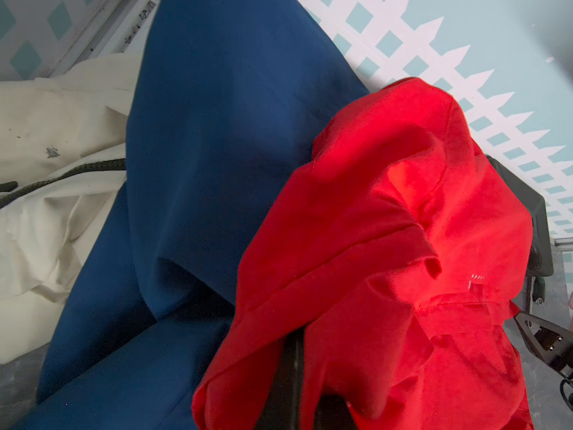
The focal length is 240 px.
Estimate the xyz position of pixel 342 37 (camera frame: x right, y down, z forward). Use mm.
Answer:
(90, -264, 368)

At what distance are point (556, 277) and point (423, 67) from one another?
717 millimetres

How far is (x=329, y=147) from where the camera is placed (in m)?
0.131

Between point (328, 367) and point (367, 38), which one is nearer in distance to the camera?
point (328, 367)

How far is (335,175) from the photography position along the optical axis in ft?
0.433

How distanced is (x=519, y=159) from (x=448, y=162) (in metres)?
0.532

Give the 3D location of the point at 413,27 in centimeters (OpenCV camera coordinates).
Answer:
(18.3, -25.3, 32.6)

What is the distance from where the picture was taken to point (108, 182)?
18.0 cm

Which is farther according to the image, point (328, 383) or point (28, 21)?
point (28, 21)

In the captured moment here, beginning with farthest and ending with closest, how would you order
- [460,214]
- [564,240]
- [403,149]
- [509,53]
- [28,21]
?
1. [564,240]
2. [509,53]
3. [28,21]
4. [460,214]
5. [403,149]

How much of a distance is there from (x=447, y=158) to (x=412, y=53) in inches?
12.42

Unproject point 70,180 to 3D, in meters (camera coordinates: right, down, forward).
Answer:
(-0.152, -0.023, 0.181)

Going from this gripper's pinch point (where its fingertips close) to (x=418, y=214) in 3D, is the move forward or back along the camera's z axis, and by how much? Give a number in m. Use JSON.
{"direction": "forward", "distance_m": 0.049}

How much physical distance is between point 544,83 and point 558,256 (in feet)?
1.998

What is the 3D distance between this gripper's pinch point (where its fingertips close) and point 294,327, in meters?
0.013

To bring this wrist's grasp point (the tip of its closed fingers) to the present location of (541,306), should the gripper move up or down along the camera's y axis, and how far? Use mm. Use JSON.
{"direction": "down", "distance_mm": 169}

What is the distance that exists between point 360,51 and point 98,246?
1.399 ft

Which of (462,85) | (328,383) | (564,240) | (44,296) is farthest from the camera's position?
(564,240)

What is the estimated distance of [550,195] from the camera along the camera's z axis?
1.791 ft

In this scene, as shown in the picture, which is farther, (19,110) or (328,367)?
(19,110)

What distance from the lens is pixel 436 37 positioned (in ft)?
1.079

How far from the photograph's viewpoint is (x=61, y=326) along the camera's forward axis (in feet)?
0.714

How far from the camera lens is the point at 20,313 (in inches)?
8.45

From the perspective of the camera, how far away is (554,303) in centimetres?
59.4

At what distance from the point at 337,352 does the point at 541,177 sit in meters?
0.722

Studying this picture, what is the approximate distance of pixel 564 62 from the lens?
0.306 meters

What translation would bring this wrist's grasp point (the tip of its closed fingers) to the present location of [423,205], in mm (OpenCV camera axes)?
(79, -54, 49)
